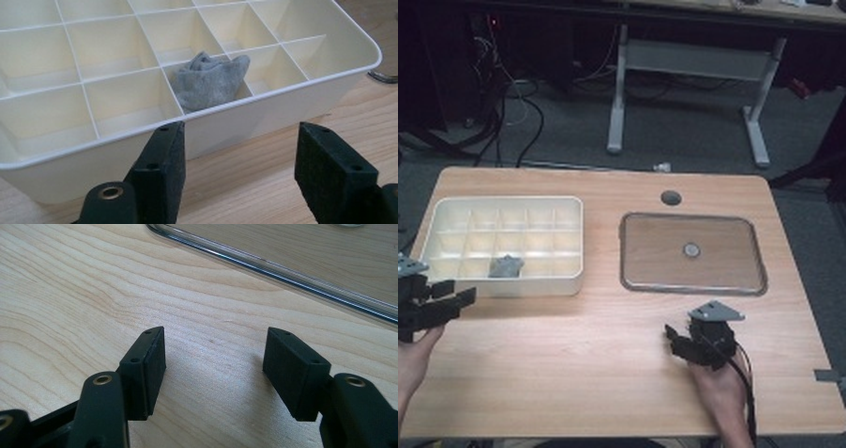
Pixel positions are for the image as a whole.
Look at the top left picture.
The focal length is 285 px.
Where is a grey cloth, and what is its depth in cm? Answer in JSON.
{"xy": [211, 80], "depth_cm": 20.4}
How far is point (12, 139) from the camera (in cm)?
20.2
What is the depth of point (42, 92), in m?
0.184
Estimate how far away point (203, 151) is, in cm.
22.3
